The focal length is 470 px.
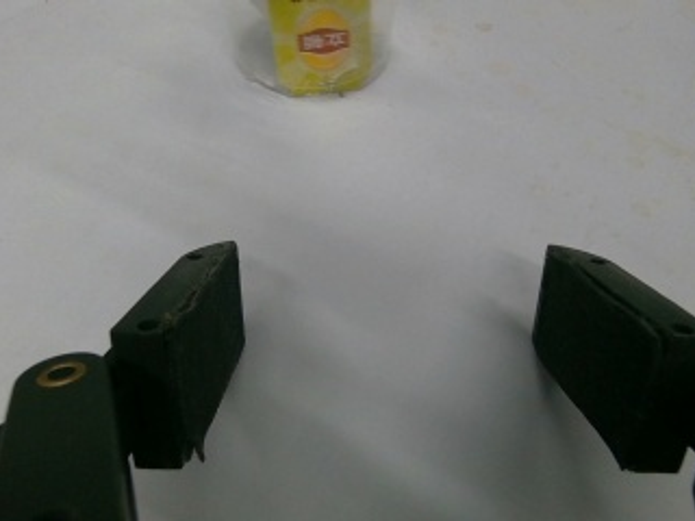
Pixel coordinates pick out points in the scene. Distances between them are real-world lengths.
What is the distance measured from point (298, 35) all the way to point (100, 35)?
0.072m

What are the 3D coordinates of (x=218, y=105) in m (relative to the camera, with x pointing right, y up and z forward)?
(-0.038, 0.046, 0.139)

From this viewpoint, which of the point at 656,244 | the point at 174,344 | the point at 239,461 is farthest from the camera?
the point at 656,244

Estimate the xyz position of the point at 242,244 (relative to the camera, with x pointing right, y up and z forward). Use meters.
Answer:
(-0.026, 0.004, 0.116)

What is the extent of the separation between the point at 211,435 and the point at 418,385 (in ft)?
0.142

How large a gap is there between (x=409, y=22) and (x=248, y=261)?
10.3 cm

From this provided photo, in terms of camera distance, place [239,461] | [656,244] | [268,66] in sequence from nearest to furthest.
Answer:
[239,461]
[656,244]
[268,66]

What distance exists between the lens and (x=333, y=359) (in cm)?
10.2

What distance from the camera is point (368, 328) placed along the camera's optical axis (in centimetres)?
10.6

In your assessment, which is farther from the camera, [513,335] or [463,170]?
[463,170]

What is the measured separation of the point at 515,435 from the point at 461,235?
48 mm

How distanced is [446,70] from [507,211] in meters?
0.055

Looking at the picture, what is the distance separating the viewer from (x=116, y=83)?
0.469 ft

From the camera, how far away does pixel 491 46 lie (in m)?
0.154

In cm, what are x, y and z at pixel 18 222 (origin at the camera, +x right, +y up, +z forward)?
(-8.3, 1.0, 11.8)

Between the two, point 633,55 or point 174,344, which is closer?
point 174,344

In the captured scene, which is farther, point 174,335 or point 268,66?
point 268,66

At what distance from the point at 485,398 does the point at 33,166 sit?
0.424ft

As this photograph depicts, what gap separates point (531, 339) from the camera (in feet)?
0.345

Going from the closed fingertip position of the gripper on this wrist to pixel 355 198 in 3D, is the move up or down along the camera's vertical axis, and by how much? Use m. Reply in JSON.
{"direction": "up", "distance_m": 0.023}

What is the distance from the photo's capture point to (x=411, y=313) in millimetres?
108

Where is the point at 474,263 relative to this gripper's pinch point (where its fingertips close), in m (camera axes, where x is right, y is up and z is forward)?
(0.021, 0.006, 0.002)

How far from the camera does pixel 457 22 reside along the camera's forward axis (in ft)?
0.525

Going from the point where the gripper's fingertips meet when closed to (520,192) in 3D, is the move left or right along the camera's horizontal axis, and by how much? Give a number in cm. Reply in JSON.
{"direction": "right", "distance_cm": 3.6}

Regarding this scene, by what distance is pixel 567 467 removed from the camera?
92 mm

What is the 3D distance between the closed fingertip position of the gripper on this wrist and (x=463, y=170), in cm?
4.1

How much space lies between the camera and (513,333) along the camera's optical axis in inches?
4.17
